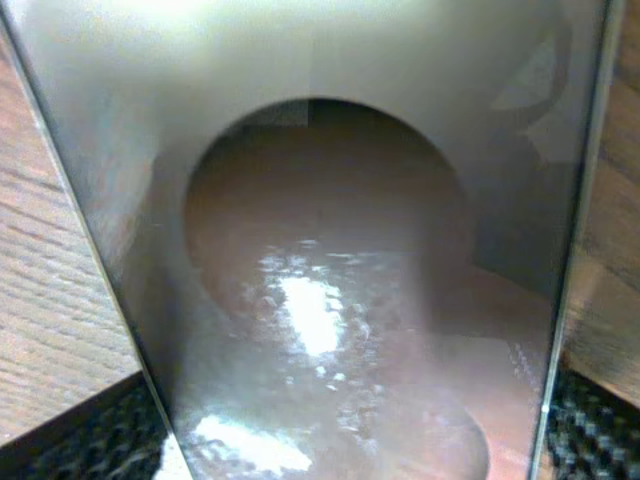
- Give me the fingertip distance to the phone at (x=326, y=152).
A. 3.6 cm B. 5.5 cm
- B.
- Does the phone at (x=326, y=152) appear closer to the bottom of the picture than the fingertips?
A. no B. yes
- A.
